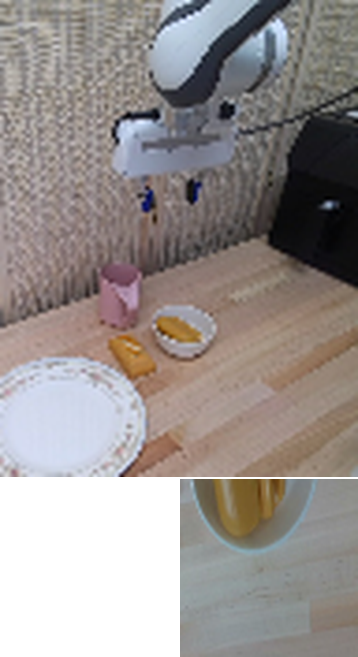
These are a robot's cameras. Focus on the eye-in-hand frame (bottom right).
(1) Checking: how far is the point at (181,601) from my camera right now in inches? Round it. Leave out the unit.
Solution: 14
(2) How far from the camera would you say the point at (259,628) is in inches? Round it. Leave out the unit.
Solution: 15
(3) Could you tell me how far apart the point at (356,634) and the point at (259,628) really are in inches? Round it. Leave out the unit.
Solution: 4
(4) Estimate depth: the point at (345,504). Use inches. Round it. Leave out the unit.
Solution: 14
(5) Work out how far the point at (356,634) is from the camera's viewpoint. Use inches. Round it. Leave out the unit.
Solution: 16
